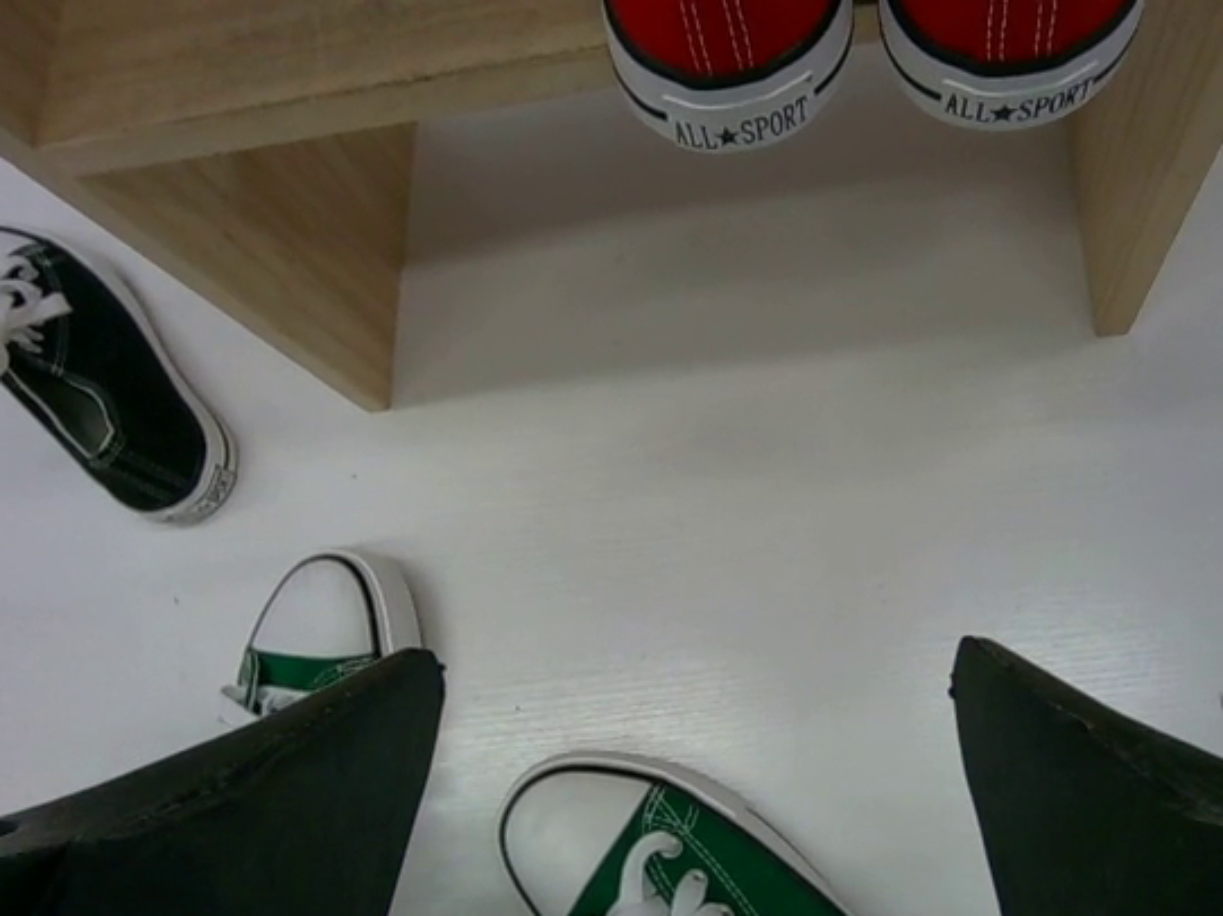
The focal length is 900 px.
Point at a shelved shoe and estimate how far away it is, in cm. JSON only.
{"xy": [724, 78], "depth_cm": 20.9}
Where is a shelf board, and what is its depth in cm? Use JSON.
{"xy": [157, 80], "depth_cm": 28.3}
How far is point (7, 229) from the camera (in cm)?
53.3
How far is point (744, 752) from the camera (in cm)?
40.6
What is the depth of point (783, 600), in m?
0.42
